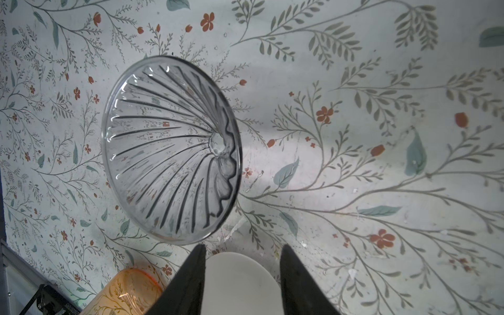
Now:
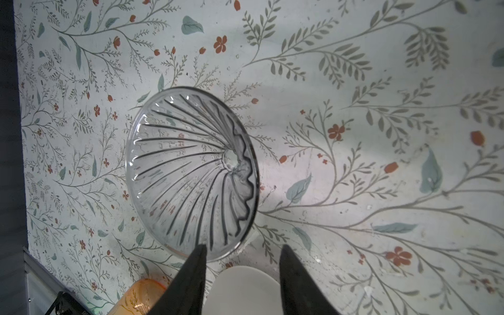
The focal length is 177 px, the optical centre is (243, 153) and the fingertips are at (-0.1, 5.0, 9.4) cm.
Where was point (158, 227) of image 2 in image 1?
[137, 211]
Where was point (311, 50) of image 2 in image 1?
[301, 28]
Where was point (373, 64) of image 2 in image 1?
[362, 44]
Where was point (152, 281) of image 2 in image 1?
[137, 271]
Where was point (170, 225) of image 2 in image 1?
[150, 209]
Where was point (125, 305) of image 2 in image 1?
[109, 296]
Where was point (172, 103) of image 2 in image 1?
[152, 75]
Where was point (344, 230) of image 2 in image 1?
[330, 214]
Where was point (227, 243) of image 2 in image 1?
[209, 225]
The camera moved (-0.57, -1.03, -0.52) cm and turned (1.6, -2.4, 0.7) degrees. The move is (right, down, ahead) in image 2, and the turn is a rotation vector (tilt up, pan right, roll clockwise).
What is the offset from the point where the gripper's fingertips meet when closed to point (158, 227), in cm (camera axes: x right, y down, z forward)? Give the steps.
Same point in image 1: (137, 211)
Lens distortion: small, but non-square pixels can throw off triangulation
Estimated depth: about 13.7 cm
Right of the camera: about -6.6 cm
Down from the camera: about 5.4 cm
From the fingertips = (right, down, depth) - fingertips = (-6.6, 5.4, 13.7) - (-0.1, 5.0, 9.4) = (-6.5, 0.4, 4.3) cm
Between the fingers? no
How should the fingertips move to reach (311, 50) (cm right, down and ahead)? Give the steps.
Same point in image 1: (301, 28)
Lens distortion: small
Corrected for the turn = (301, 28) rotated by (-1.6, 2.4, -0.7) degrees = (307, 33)
Disparity in y = 33 - 50 = -17 px
Pixels from centre = 33 - 153 = -120 px
Depth = (focal length * move down - pixels from centre * move ahead) / disparity = (177 * (-1.03) - (-120) * (-0.52)) / (-17) = (-182.31 - 62.4) / (-17) = -244.71 / (-17) = 14.4 cm
Right of the camera: about 5.6 cm
Down from the camera: about -7.9 cm
From the fingertips = (right, down, depth) - fingertips = (5.6, -7.9, 14.4) - (-0.1, 5.0, 9.4) = (5.7, -12.9, 5.0) cm
Between the fingers? no
